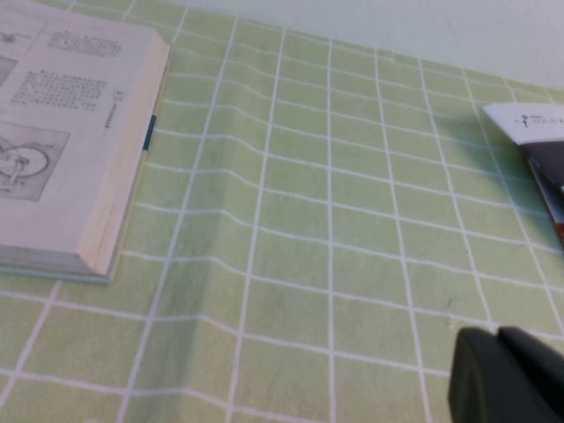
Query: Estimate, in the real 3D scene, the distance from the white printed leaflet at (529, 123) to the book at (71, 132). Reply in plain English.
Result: The actual distance between the white printed leaflet at (529, 123) and the book at (71, 132) is close to 0.367 metres.
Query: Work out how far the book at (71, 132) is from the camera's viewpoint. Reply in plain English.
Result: The estimated depth of the book at (71, 132) from the camera is 0.327 metres.
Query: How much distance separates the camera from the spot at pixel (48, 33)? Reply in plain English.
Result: Along the camera's viewing axis, the spot at pixel (48, 33) is 0.401 metres out.
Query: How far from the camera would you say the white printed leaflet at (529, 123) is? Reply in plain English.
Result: The white printed leaflet at (529, 123) is at a depth of 0.462 metres.
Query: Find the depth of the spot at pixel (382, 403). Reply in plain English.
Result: Looking through the camera, the spot at pixel (382, 403) is about 0.258 metres away.
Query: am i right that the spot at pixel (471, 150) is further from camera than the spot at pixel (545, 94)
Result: No
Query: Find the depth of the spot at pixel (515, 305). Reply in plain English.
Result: From where the picture was taken, the spot at pixel (515, 305) is about 0.331 metres away.
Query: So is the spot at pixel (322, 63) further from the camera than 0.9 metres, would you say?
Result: No
